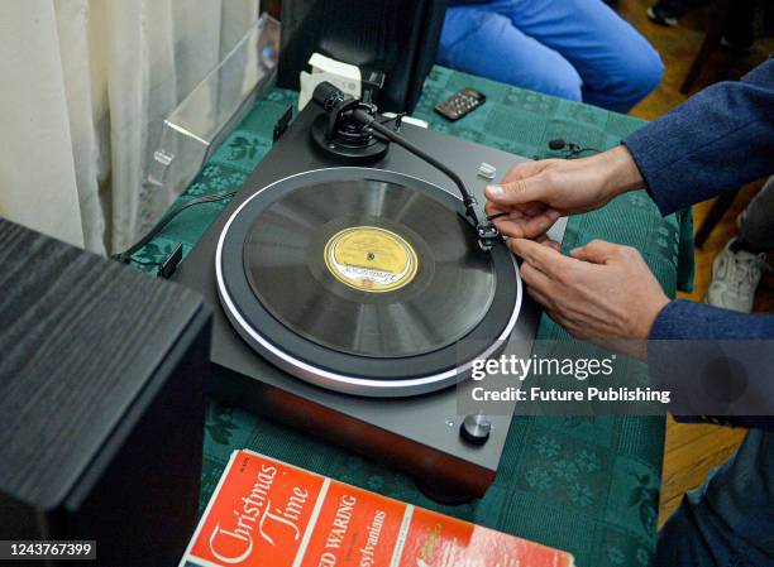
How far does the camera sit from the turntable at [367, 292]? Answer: 1024 millimetres
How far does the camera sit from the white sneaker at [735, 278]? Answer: 2131 millimetres
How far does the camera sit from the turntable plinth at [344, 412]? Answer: 946 millimetres
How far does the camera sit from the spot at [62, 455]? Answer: 680 millimetres
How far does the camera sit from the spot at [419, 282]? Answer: 1044 millimetres
